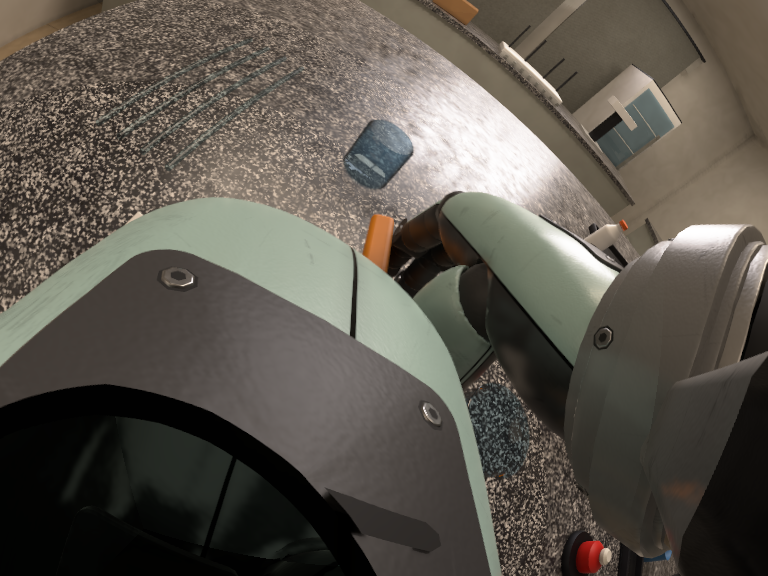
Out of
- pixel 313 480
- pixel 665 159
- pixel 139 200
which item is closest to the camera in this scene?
pixel 313 480

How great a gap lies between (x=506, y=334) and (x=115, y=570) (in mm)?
78

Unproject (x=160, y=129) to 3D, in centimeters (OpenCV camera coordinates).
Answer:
(-34.0, -24.1, 43.0)

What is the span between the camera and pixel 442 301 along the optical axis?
91 millimetres

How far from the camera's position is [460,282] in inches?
3.66

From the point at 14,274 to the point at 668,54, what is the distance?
550.0 centimetres

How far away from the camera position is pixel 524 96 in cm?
264.7

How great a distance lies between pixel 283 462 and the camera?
18 mm

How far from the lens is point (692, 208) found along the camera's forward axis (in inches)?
150.54

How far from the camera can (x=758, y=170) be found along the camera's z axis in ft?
9.172

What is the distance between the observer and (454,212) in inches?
4.57

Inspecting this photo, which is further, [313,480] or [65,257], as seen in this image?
[65,257]

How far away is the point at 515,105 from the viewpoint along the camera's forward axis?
2737 millimetres

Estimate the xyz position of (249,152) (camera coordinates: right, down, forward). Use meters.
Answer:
(-0.213, -0.214, 0.508)

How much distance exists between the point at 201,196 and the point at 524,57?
15.733 ft

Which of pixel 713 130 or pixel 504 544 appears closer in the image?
pixel 504 544

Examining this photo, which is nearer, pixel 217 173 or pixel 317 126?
pixel 217 173

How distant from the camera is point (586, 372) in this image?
50 millimetres

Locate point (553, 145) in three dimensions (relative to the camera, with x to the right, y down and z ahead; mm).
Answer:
(1596, -1342, 2908)

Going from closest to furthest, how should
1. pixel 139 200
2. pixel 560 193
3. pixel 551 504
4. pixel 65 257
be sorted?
pixel 65 257
pixel 139 200
pixel 551 504
pixel 560 193

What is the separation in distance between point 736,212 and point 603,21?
3.064 m

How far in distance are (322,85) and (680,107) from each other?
17.840ft

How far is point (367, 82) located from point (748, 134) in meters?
6.278
